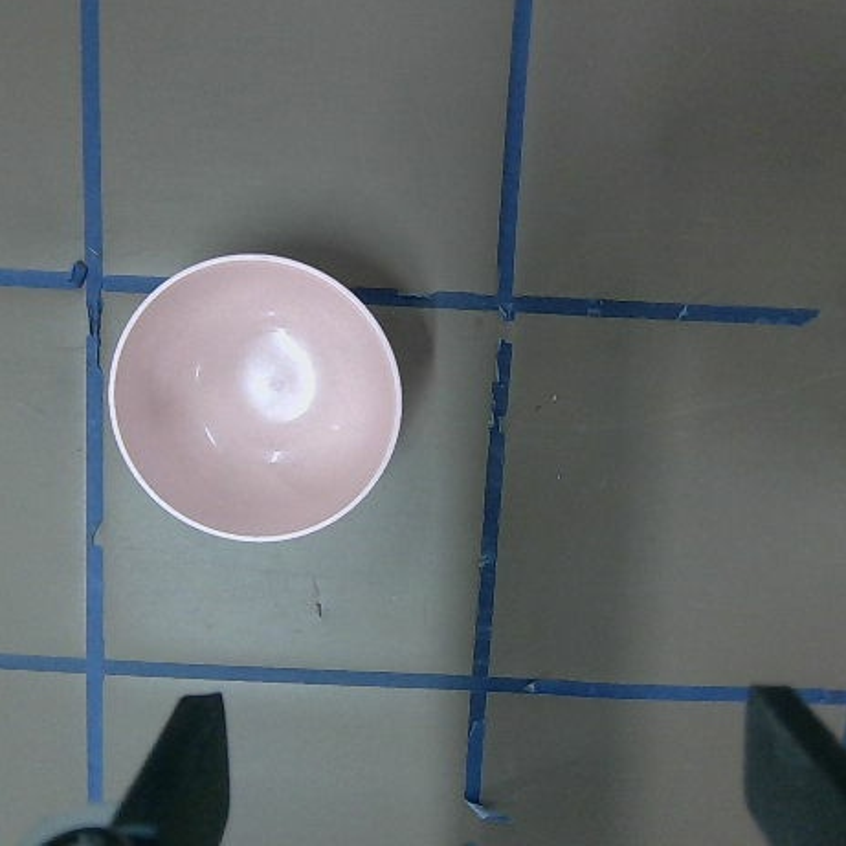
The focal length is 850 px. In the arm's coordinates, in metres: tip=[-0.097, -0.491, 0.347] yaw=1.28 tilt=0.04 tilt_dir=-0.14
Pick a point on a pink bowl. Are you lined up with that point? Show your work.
Pink bowl: at (256, 386)
Going straight down, the gripper lands at: (431, 416)
Offset right in the picture ≈ -0.102 m
Offset up in the picture ≈ 0.021 m
Picture right, in the arm's axes = (cos(yaw), sin(yaw)) = (cos(1.28), sin(1.28)) = (0.287, 0.958)
Picture up, in the arm's axes = (-sin(yaw), cos(yaw)) = (-0.958, 0.287)
Move = offset right × picture right + offset up × picture up = -0.102 × (0.287, 0.958) + 0.021 × (-0.958, 0.287) = (-0.049, -0.092) m
Goal = tip + move = (-0.097, -0.491) + (-0.049, -0.092) = (-0.146, -0.583) m
Distance to move = √((-0.049)² + (-0.092)²) = 0.104 m
Lined up (within 0.02 m)? 0.104 ≥ 0.02, so no
